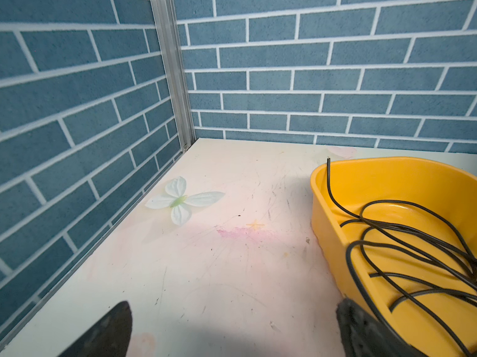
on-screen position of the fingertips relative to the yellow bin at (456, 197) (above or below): below
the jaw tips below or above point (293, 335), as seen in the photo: above
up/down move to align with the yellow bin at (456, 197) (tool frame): 2.4 centimetres down
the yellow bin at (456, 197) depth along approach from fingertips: 13.8 centimetres
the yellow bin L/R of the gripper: right
